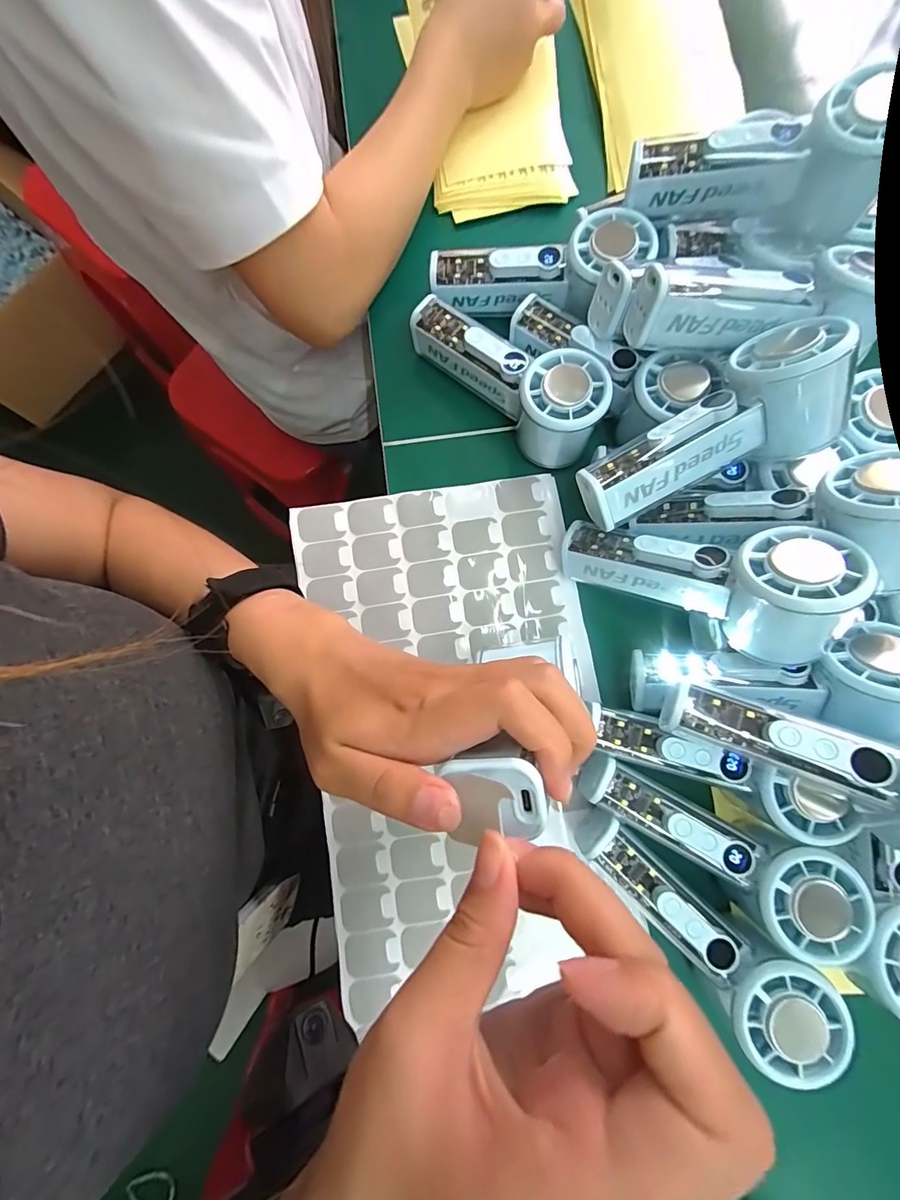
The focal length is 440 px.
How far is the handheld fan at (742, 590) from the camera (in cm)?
26.9
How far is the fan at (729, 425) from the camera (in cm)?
25.8
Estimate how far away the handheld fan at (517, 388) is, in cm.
31.7
